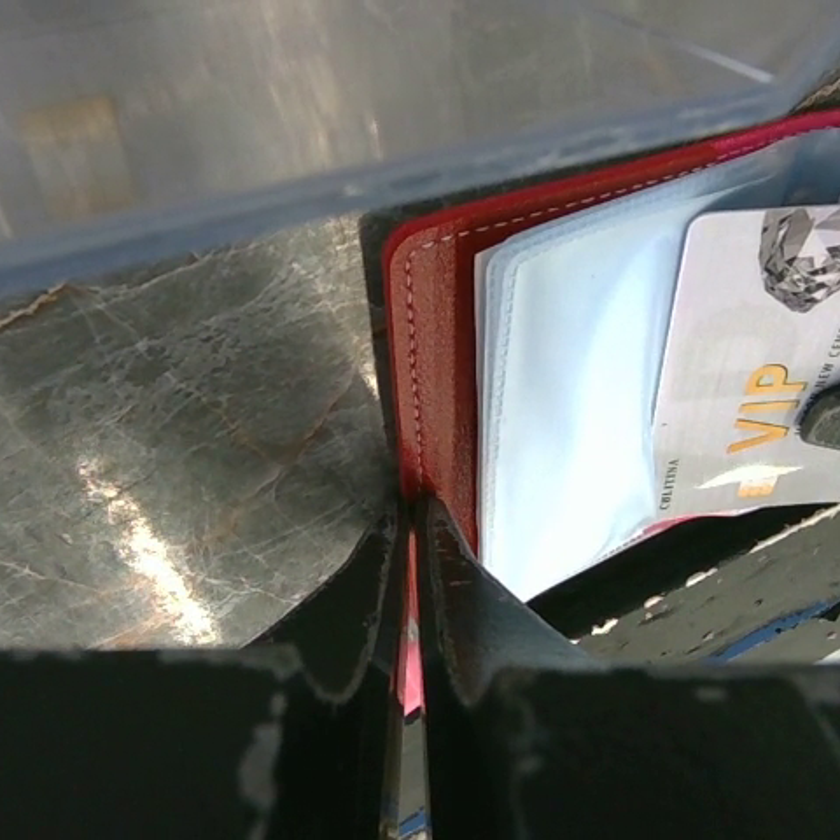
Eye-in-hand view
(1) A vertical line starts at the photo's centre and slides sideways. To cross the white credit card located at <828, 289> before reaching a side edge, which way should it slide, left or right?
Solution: right
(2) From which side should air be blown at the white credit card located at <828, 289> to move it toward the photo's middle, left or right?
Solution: right
